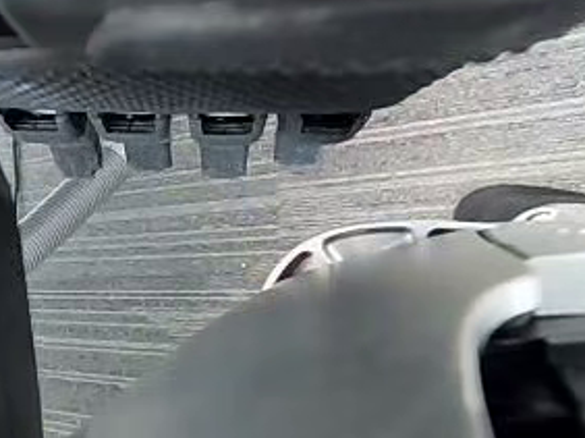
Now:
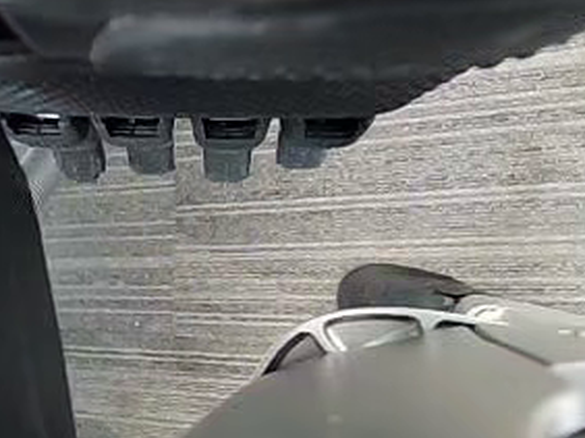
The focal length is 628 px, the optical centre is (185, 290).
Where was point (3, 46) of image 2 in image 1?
on the gripper
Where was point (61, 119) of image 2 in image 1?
on the gripper
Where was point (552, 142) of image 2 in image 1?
out of view
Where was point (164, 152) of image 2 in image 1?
on the gripper
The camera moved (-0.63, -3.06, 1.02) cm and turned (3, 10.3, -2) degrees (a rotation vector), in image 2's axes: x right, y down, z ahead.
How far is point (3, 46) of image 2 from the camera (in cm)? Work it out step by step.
In image 1: it moves with the camera, so can't triangulate
Depth ≈ 6.7 cm
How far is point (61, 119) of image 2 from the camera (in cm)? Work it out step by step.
In image 1: it moves with the camera, so can't triangulate
Depth ≈ 10.5 cm
